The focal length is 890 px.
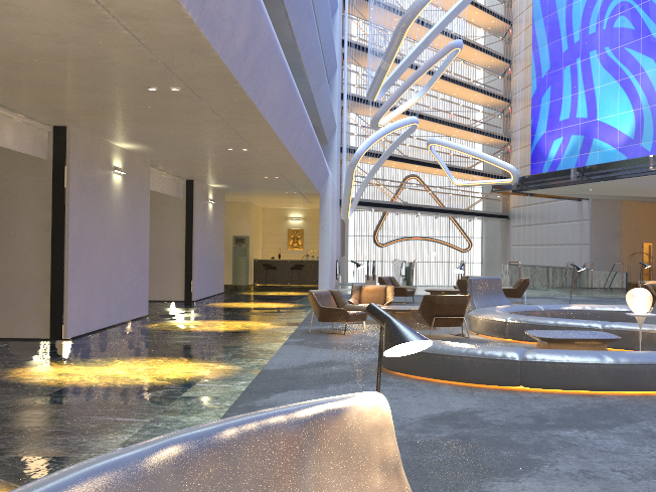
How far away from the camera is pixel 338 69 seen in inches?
1509

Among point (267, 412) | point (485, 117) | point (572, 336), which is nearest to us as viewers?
point (267, 412)

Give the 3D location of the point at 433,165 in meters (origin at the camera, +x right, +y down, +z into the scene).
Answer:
(5.98, -4.57, 50.41)

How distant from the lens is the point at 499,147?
61750mm

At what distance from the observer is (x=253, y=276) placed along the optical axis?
38.9m

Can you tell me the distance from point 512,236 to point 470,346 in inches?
1924

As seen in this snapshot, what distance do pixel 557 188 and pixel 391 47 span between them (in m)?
16.1

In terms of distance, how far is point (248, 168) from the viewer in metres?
21.8

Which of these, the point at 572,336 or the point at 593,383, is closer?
the point at 593,383

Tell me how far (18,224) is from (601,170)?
22606 mm

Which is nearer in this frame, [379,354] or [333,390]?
[379,354]

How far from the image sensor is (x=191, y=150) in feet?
59.0

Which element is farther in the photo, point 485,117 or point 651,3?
point 485,117

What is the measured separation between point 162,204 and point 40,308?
11060mm

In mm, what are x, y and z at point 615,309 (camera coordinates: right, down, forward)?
(5867, 1295, 17926)

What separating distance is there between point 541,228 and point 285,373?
1701 inches

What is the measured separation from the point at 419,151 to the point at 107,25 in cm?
4180

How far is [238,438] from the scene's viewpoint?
259 centimetres

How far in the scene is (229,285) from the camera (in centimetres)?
3721

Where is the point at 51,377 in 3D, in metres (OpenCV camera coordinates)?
(-3.15, 1.51, 10.38)

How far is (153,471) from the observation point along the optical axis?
7.34ft

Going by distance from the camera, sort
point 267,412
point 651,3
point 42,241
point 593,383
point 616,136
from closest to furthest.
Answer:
1. point 267,412
2. point 593,383
3. point 42,241
4. point 651,3
5. point 616,136

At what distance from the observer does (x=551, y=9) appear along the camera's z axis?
38.2 metres
